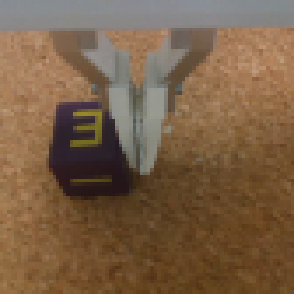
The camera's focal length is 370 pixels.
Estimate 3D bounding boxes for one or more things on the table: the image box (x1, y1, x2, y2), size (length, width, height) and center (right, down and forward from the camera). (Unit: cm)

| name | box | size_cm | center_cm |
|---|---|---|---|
| purple letter cube | [49, 102, 130, 196] | [3.4, 3.2, 4.0] | [-2.6, 0.2, 18.2] |

